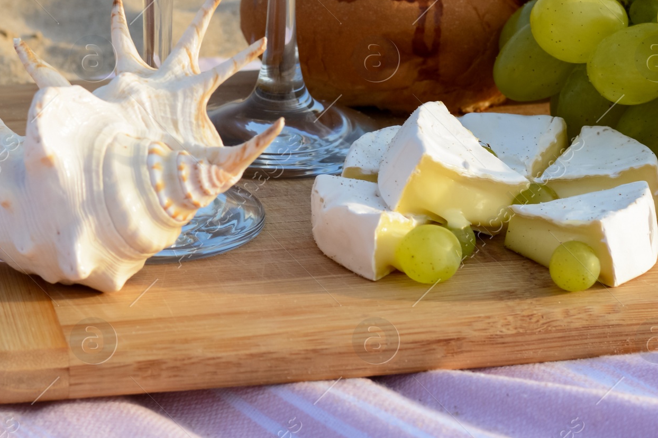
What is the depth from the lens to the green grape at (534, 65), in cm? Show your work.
Edge pixels: (503, 47), (556, 94)
Physical size across the line of sight ≈ 2.7 cm
Apparent size = √((556 - 503)² + (94 - 47)²) = 71 px
Focal length ≈ 2740 px
Distance from the camera = focal length · physical size / apparent size = 2740 · 2.7 / 71 = 104.2 cm
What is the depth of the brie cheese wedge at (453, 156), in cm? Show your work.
Edge pixels: (395, 136), (494, 221)
Physical size across the line of sight ≈ 4.5 cm
Apparent size = √((494 - 395)² + (221 - 136)²) = 130 px
Distance from the camera = focal length · physical size / apparent size = 2740 · 4.5 / 130 = 94.8 cm
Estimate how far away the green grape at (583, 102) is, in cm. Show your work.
Edge pixels: (567, 76), (615, 126)
Physical size across the line of sight ≈ 2.5 cm
Apparent size = √((615 - 567)² + (126 - 76)²) = 69 px
Distance from the camera = focal length · physical size / apparent size = 2740 · 2.5 / 69 = 99.3 cm
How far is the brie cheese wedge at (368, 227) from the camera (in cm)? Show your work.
Edge pixels: (315, 178), (404, 235)
Physical size across the line of sight ≈ 3.6 cm
Apparent size = √((404 - 315)² + (235 - 178)²) = 106 px
Distance from the camera = focal length · physical size / apparent size = 2740 · 3.6 / 106 = 93.1 cm
